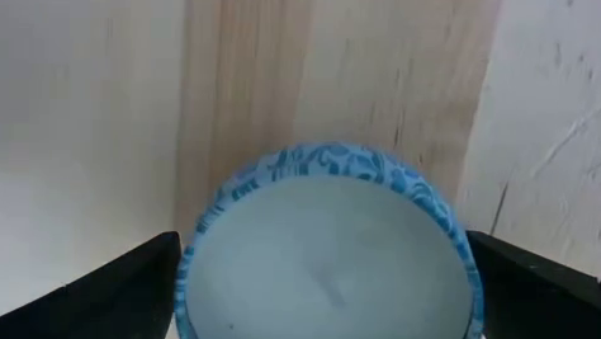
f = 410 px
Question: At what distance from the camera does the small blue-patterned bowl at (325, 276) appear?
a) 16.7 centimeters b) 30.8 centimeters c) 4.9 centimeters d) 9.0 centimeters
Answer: d

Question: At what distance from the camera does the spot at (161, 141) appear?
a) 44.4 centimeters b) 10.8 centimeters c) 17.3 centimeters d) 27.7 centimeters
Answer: b

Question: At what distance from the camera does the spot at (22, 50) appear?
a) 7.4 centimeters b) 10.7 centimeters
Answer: b

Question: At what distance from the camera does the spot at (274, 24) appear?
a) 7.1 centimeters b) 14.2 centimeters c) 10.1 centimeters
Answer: c

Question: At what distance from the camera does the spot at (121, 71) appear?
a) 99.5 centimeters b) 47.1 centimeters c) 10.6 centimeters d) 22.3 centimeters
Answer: c

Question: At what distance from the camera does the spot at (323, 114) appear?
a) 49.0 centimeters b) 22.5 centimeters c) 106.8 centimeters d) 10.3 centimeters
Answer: d

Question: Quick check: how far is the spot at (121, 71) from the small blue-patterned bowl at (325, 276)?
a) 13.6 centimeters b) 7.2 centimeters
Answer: b

